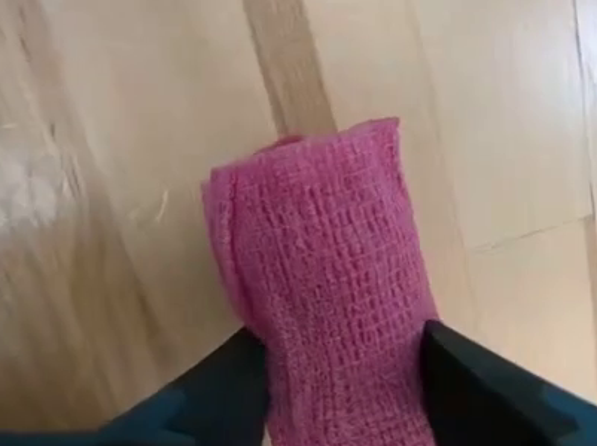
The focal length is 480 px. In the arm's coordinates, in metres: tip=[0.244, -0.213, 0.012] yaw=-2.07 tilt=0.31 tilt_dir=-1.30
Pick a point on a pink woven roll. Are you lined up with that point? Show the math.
Pink woven roll: at (337, 315)
Where the gripper would land: (348, 344)
Error right in the image ≈ -0.008 m
Error up in the image ≈ 0.012 m
Image right, in the arm's axes = (cos(yaw), sin(yaw)) = (cos(-2.07), sin(-2.07)) = (-0.479, -0.878)
Image up, in the arm's axes = (-sin(yaw), cos(yaw)) = (0.878, -0.479)
Move = error right × image right + error up × image up = -0.008 × (-0.479, -0.878) + 0.012 × (0.878, -0.479) = (0.014, 0.001) m
Target = tip + move = (0.244, -0.213) + (0.014, 0.001) = (0.258, -0.212) m
Length of the move = √(0.014² + 0.001²) = 0.014 m
Lined up (within 0.02 m)? 0.014 < 0.02, so yes
